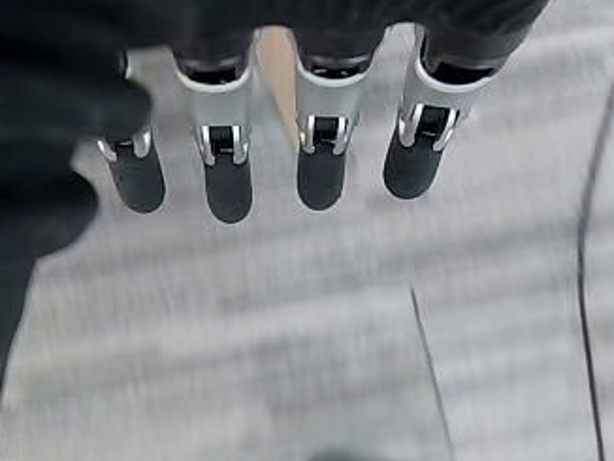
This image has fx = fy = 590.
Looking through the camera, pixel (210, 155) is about 17.1 cm away.
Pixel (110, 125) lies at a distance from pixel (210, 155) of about 11.1 cm.
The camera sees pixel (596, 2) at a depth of 69.1 cm.
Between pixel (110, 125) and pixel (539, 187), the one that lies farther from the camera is pixel (539, 187).
